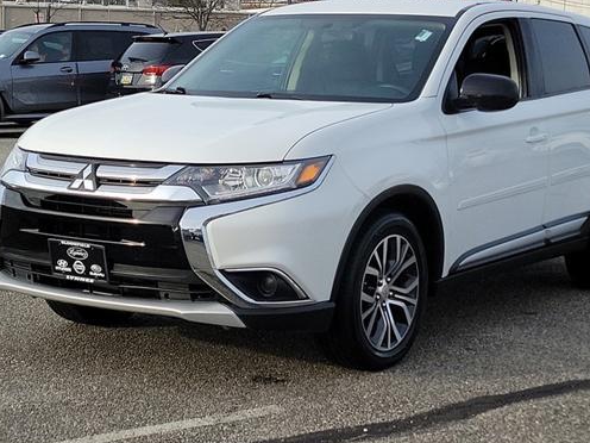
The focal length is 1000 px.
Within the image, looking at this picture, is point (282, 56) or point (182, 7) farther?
point (182, 7)

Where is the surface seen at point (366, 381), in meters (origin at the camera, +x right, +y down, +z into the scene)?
(0.34, 0.74, 4.66)

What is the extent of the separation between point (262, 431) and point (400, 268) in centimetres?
121

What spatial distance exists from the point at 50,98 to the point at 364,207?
12.7m

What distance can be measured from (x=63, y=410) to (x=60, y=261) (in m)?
0.66

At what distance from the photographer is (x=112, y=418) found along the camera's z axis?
4150 millimetres

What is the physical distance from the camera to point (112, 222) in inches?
169

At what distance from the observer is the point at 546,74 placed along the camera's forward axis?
6.11 meters

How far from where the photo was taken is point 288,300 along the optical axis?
432cm

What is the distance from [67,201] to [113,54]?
42.4ft

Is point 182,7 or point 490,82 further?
point 182,7

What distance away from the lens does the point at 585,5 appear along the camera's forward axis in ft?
259

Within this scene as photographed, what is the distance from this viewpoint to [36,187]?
4.50 metres

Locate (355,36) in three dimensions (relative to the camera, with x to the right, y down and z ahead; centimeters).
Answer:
(34, -105, 565)

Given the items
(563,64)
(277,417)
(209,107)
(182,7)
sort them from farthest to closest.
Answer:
(182,7) → (563,64) → (209,107) → (277,417)

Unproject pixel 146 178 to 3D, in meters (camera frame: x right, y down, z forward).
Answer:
(-0.63, -0.18, 4.23)

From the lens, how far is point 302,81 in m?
5.44

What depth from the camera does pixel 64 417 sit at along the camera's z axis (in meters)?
4.16

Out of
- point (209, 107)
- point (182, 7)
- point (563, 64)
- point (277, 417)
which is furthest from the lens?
point (182, 7)

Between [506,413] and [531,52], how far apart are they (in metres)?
2.58

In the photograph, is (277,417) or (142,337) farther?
(142,337)

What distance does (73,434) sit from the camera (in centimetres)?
399

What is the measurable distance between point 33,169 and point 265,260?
47.1 inches
